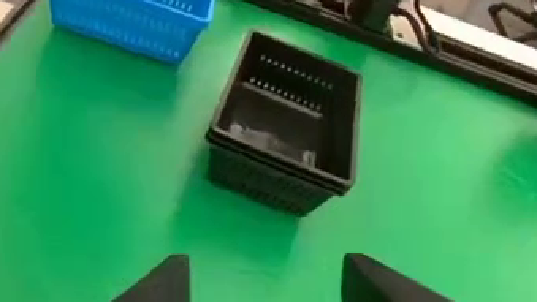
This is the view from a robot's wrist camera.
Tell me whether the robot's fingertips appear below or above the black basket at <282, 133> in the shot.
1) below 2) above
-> 1) below
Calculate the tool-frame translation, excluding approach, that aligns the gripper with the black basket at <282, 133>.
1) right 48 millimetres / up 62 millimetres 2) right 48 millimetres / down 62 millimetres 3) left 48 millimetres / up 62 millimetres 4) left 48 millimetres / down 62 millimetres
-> 2) right 48 millimetres / down 62 millimetres
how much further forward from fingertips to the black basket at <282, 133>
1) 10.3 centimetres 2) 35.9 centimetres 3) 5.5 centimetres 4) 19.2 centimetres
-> 2) 35.9 centimetres
